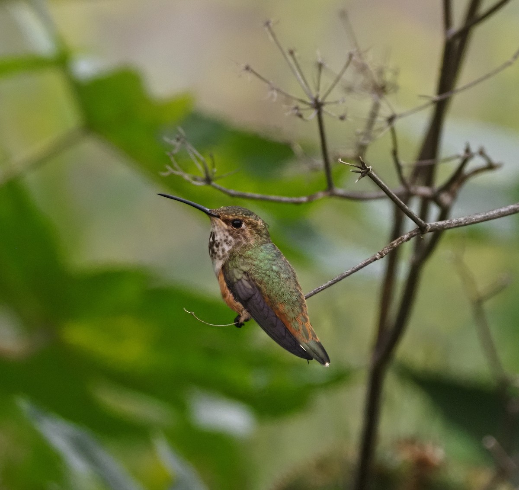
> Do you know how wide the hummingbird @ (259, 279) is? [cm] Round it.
Best guess: 2 centimeters.
